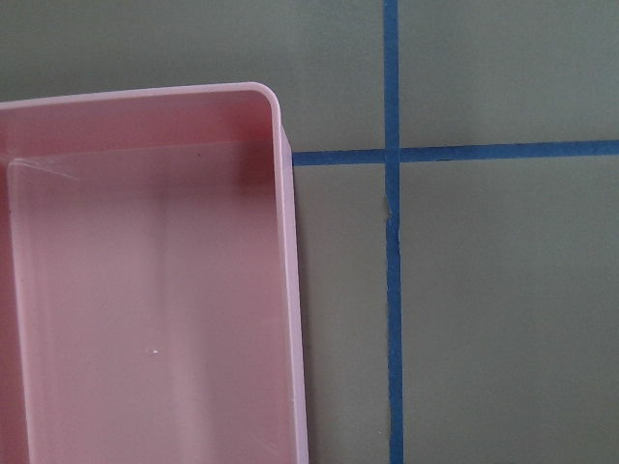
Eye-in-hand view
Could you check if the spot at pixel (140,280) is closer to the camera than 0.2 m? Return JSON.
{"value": false}
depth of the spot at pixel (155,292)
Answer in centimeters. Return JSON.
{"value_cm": 34.0}
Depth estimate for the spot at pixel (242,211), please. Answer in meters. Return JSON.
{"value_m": 0.332}
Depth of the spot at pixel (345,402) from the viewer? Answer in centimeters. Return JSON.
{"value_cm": 33.2}
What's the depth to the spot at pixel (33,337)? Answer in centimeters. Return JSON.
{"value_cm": 35.1}
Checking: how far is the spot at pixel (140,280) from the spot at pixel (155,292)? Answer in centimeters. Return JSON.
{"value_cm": 1.4}
